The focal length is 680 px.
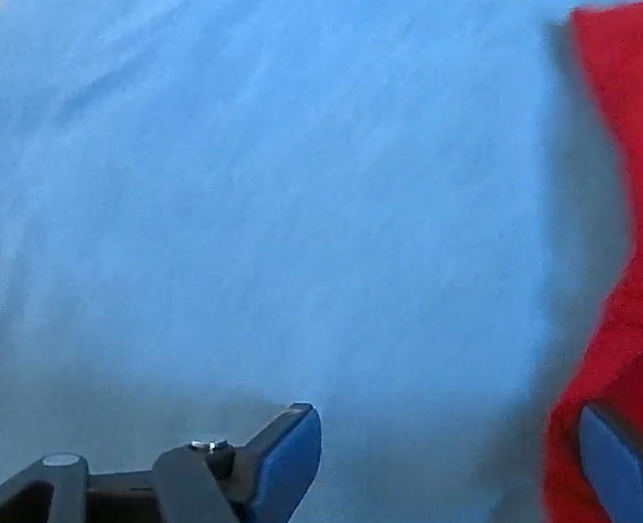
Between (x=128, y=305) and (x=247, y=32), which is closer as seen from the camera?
(x=128, y=305)

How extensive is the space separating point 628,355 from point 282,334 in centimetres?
9.4

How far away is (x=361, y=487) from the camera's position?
0.152 metres

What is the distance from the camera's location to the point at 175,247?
227 mm

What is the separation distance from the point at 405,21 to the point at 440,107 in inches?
2.59

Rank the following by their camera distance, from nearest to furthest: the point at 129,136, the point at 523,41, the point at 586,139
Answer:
the point at 586,139 → the point at 523,41 → the point at 129,136

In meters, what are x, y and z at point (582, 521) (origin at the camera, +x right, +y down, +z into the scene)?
(0.055, 0.058, 0.130)

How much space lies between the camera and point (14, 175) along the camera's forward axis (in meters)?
0.301

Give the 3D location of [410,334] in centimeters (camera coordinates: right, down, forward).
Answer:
(2.3, 1.9, 17.4)

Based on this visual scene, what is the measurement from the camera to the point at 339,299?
0.620 feet

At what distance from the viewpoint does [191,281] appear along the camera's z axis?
0.214 meters

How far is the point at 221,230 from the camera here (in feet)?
0.736

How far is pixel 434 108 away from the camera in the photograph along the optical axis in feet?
0.745

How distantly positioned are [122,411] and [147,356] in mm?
19

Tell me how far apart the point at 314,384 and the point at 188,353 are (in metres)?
0.044

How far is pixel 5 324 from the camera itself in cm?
23.7

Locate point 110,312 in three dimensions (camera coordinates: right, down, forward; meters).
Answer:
(-0.072, 0.017, 0.219)

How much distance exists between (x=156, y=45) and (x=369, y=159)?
169mm

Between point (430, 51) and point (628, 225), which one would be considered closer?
point (628, 225)

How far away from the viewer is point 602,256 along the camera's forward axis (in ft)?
0.548

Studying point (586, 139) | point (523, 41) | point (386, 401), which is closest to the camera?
point (386, 401)

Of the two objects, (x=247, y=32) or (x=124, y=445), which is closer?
(x=124, y=445)

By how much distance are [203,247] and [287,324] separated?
4.9 cm
